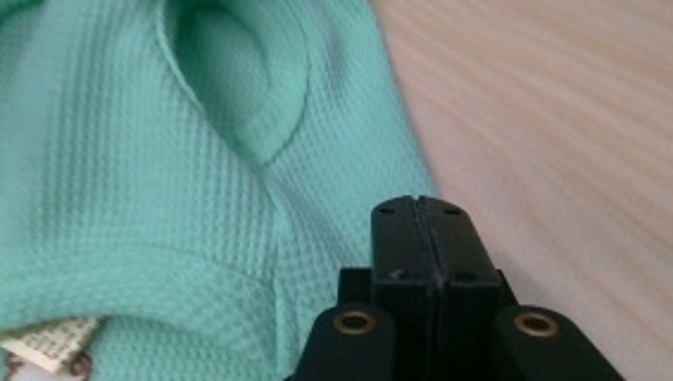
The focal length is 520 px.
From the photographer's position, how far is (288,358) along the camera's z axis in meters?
0.095

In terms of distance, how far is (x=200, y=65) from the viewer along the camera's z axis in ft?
0.512

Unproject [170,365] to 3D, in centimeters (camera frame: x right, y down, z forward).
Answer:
(-3.1, 3.2, 9.6)

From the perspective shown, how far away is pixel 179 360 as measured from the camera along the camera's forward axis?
0.316 feet

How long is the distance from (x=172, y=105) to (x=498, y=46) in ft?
0.333

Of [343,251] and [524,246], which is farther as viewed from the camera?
[524,246]

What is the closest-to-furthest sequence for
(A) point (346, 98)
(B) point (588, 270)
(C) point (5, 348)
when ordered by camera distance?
(C) point (5, 348)
(B) point (588, 270)
(A) point (346, 98)

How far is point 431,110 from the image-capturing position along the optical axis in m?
0.152

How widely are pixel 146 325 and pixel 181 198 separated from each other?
25 mm

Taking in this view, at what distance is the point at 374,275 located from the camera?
0.242 feet

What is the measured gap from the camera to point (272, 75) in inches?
6.20

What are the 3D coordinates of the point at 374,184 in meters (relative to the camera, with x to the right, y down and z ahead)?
(0.009, -0.001, 0.120)

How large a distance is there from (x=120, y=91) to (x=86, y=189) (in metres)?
0.027

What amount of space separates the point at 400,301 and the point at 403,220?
2.0cm

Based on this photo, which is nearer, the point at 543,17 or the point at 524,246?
the point at 524,246

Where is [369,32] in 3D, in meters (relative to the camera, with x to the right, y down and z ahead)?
(0.011, -0.050, 0.164)

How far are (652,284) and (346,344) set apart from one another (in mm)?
94

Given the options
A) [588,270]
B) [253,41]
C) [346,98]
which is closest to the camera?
[588,270]

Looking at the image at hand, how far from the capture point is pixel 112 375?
0.096 meters

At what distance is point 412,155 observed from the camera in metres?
0.129

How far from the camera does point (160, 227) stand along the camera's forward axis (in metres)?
0.105

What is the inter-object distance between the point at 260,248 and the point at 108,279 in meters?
0.029

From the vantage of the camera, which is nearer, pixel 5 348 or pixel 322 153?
pixel 5 348
